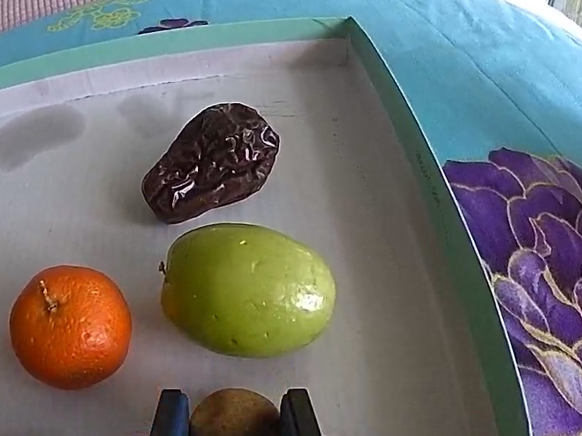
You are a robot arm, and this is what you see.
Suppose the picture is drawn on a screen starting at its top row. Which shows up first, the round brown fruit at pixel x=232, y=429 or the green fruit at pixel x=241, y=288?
the green fruit

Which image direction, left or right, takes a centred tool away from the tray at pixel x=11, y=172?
right

